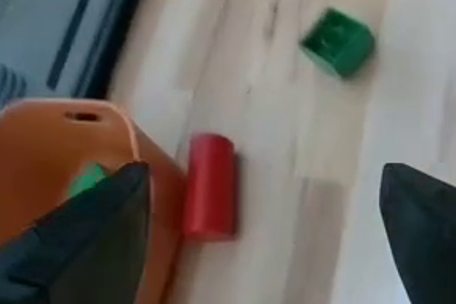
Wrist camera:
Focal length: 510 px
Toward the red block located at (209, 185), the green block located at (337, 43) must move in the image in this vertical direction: down.
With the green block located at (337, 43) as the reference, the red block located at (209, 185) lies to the left in the picture.
